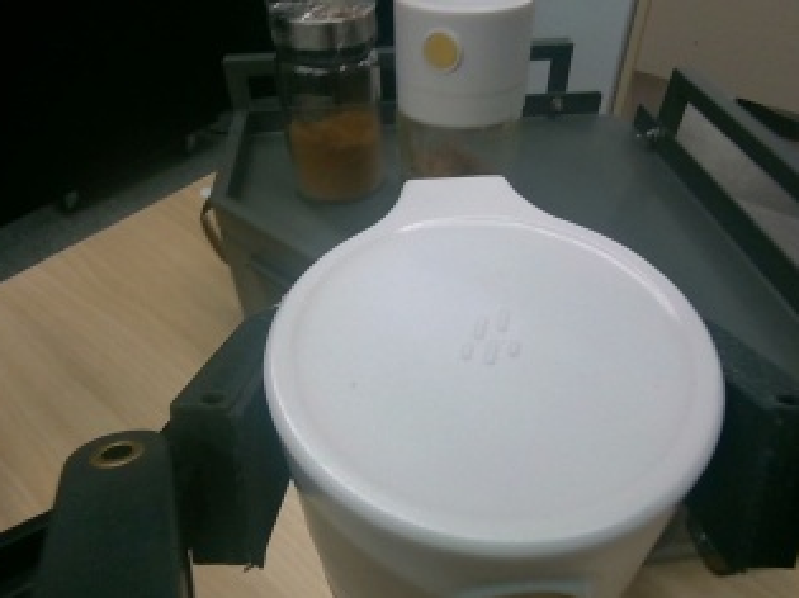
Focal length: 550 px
The white lid at x=495, y=376 is roughly 6.2 centimeters across.
The camera is separated from the jar at x=320, y=31 by 26.4 centimeters.
